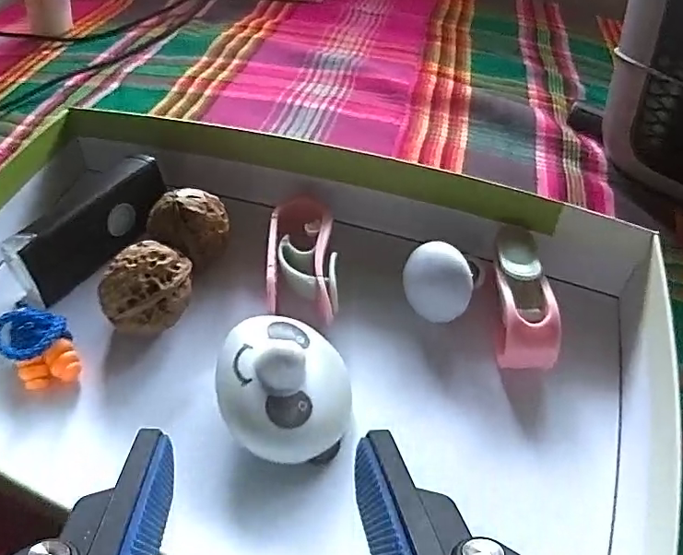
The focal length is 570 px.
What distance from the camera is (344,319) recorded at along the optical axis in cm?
19.1

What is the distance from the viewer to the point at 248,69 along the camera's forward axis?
0.312 metres

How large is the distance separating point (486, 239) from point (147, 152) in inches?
5.52

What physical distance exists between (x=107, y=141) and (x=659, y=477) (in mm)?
237

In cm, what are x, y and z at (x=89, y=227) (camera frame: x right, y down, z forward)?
(-8.8, -1.9, 18.6)

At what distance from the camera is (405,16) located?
38.8cm

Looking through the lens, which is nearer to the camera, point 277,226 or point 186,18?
point 277,226

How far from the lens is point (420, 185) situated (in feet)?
0.655

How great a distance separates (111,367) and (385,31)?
0.296 metres

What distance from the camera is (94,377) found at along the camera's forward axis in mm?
168

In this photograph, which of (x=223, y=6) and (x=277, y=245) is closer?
(x=277, y=245)

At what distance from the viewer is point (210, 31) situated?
0.350m

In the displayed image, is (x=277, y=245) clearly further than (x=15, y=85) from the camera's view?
No

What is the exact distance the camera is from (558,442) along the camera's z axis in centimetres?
16.4

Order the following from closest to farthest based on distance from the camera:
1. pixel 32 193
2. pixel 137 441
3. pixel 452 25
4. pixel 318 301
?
pixel 137 441 → pixel 318 301 → pixel 32 193 → pixel 452 25

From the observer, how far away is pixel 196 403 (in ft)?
0.544

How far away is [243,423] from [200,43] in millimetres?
274

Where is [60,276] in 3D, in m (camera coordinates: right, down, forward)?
(-0.098, -0.001, 0.182)

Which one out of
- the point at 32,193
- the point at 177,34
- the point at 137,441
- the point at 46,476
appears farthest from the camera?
the point at 177,34

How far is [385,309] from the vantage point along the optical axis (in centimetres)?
19.5

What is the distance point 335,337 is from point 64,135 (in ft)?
0.478

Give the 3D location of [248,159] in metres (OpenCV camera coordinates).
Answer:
(-0.035, -0.046, 0.213)

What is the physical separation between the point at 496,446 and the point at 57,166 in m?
0.203
